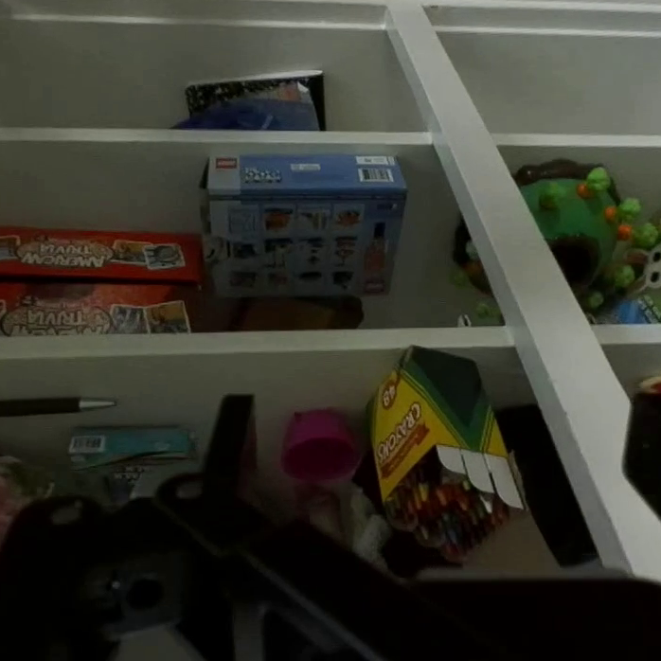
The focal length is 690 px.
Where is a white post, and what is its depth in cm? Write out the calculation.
Position in the image: (512, 243)
Edge pixels: (502, 312), (568, 285)
Size in the image = √((568 − 502)² + (312 − 285)²) = 71 px
Physical size ≈ 5.1 cm
Distance = focal length × physical size / size in the image = 690 × 5.1 / 71 = 49.6 cm
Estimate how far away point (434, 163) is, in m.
0.681
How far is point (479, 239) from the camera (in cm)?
55.8
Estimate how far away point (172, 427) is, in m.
0.516
